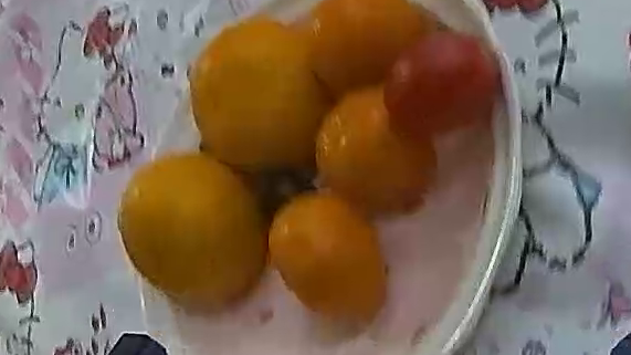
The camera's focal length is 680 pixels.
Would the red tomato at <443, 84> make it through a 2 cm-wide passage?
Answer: No.
